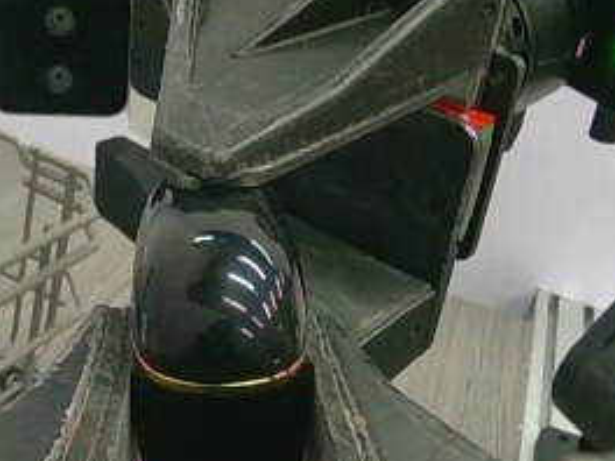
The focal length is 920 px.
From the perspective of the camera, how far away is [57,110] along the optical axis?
0.266 meters

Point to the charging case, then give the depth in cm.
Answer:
[220,357], 11.3 cm

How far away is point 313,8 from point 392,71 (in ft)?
0.079

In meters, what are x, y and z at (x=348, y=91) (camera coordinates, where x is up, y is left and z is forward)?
(0.021, -0.006, 0.142)

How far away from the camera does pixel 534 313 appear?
77.5cm

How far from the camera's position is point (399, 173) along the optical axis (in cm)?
20.0

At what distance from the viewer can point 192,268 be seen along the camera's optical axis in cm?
11.4

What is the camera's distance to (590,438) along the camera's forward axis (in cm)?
47.4

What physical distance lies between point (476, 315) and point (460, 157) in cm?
57.4

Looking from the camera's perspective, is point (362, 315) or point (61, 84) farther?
point (61, 84)

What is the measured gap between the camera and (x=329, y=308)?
185 mm

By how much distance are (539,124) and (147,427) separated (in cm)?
67.8

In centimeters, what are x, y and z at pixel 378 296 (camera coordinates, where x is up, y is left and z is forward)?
(-1.4, -1.5, 19.4)

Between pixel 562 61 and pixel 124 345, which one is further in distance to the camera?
pixel 562 61

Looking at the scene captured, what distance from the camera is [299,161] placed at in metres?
0.136

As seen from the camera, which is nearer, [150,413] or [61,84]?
[150,413]

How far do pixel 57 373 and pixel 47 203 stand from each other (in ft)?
2.163

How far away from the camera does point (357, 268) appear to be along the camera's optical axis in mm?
203
